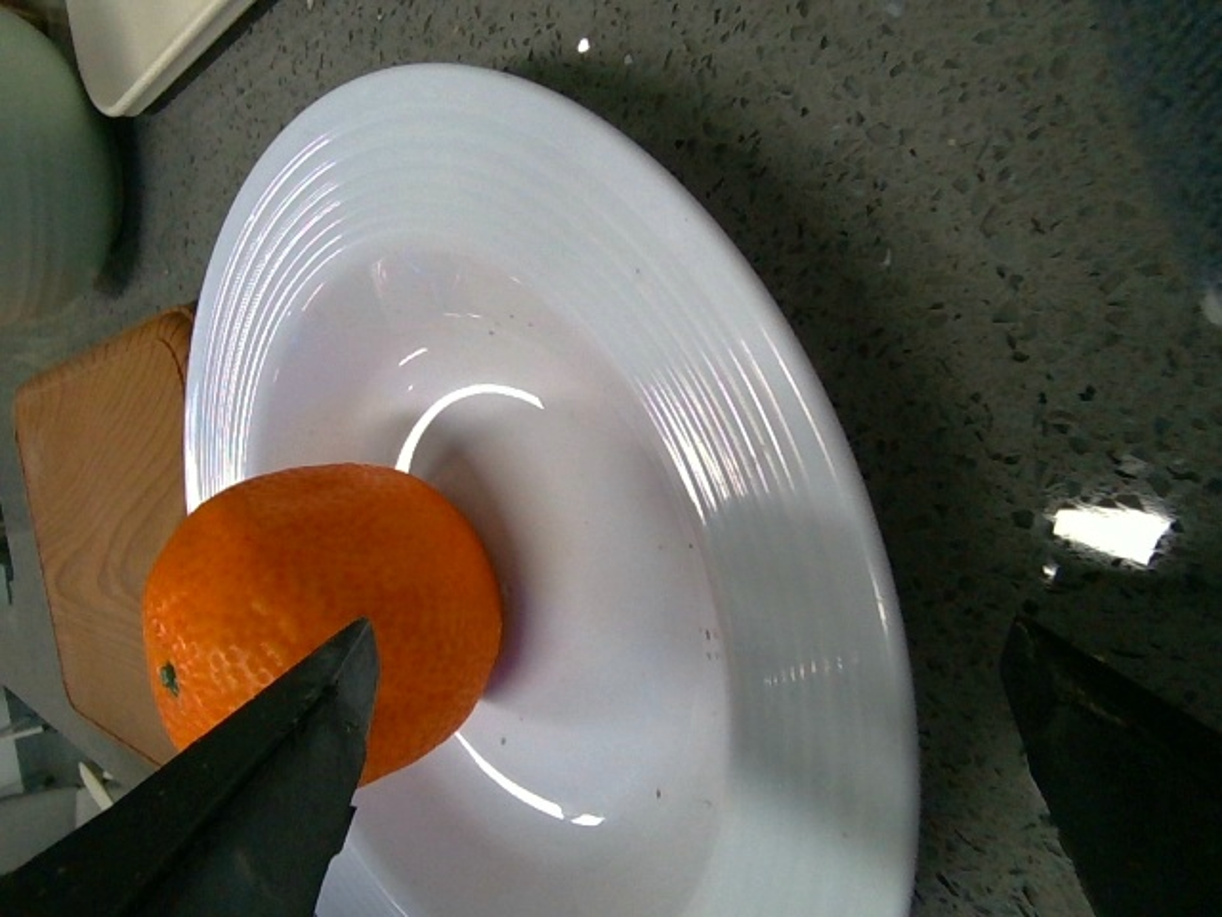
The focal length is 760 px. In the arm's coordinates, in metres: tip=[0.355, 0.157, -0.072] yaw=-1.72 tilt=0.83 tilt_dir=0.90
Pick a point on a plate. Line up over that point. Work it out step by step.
Plate: at (745, 497)
Where the gripper would land: (731, 613)
Gap right in the image: about 0.002 m
Gap up in the image: about 0.018 m
Image right, in the arm's axes = (cos(yaw), sin(yaw)) = (cos(-1.72), sin(-1.72)) = (-0.149, -0.989)
Image up, in the arm's axes = (-sin(yaw), cos(yaw)) = (0.989, -0.149)
Move = gap right * image right + gap up * image up = 0.002 * (-0.149, -0.989) + 0.018 * (0.989, -0.149) = (0.018, -0.005) m
New position = tip + move = (0.355, 0.157) + (0.018, -0.005) = (0.373, 0.152) m
Distance to move = sqrt(0.018^2 + (-0.005)^2) = 0.019 m
Lined up to begin with (within 0.02 m)? 0.019 < 0.02, so yes
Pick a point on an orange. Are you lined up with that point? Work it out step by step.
Orange: at (327, 595)
Where the gripper would land: (731, 613)
Gap right in the image: about -0.074 m
Gap up in the image: about -0.009 m (measured parallel to the ground, though from here the point appears above the landing spot)
Image right, in the arm's axes = (cos(yaw), sin(yaw)) = (cos(-1.72), sin(-1.72)) = (-0.149, -0.989)
Image up, in the arm's axes = (-sin(yaw), cos(yaw)) = (0.989, -0.149)
Move = gap right * image right + gap up * image up = -0.074 * (-0.149, -0.989) + (-0.009) * (0.989, -0.149) = (0.002, 0.075) m
New position = tip + move = (0.355, 0.157) + (0.002, 0.075) = (0.357, 0.232) m
Distance to move = sqrt(0.002^2 + 0.075^2) = 0.075 m
Lined up (within 0.02 m)? 0.075 >= 0.02, so no
